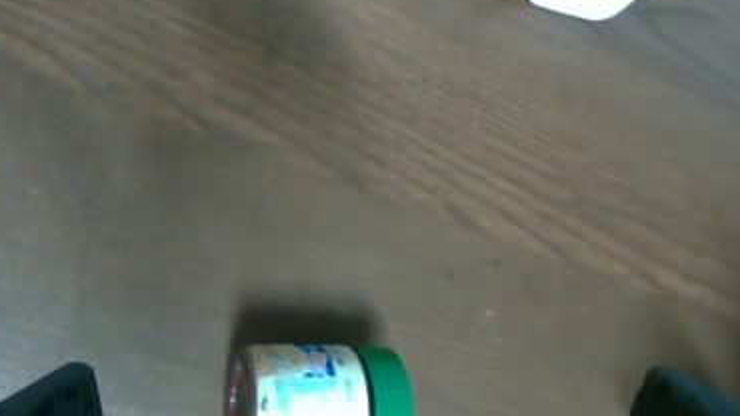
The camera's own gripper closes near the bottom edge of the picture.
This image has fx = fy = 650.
Question: Relative move from jaws to the jar in centimetres?
Answer: 2.0cm to the left, 16.9cm down and 15.9cm forward

